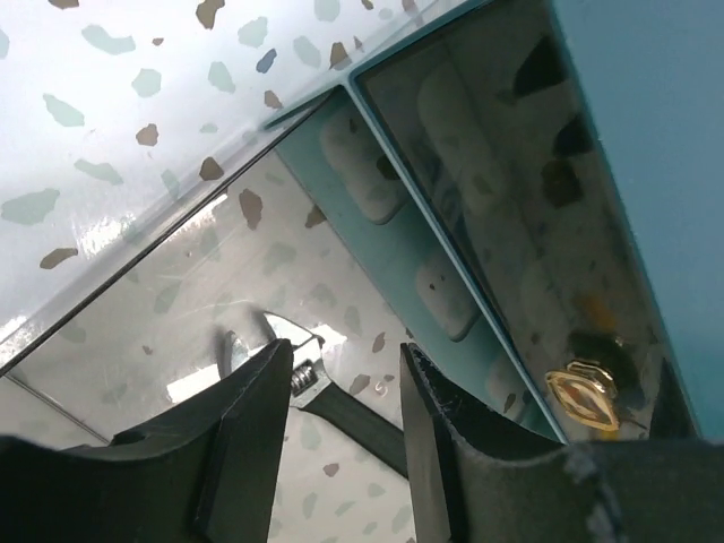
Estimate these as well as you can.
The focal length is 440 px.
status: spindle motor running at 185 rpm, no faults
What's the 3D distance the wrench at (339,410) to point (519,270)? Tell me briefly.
Estimated: 14.0 centimeters.
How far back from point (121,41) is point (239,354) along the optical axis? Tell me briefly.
Around 3.9 centimeters deeper.
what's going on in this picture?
a gripper's dark fingers are over an adjustable wrench lying on a speckled surface, next to a blue-green cabinet or box with a dark see-through panel and a gold knob.
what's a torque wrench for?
it's for tightening a bolt or nut to a specific torque.
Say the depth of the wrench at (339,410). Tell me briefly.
Roughly 26.1 centimeters from the viewpoint.
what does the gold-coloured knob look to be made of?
shiny metal, maybe brass
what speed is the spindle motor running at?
it's running at 185 rpm.
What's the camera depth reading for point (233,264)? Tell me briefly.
Point (233,264) sits about 22.4 centimeters away.
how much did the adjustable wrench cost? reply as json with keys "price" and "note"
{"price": null, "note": "can't tell the price from the photo"}
